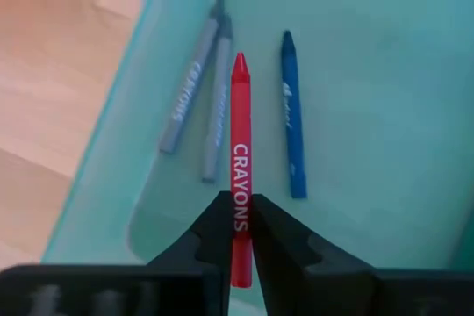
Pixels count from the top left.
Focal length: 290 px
If the blue crayon at pixel [291, 114] and the red crayon at pixel [239, 132] swapped places, would the blue crayon at pixel [291, 114] look bigger to the camera afterward? Yes
Would the red crayon at pixel [239, 132] need a longer hook than the blue crayon at pixel [291, 114] to pull it in to the camera? No
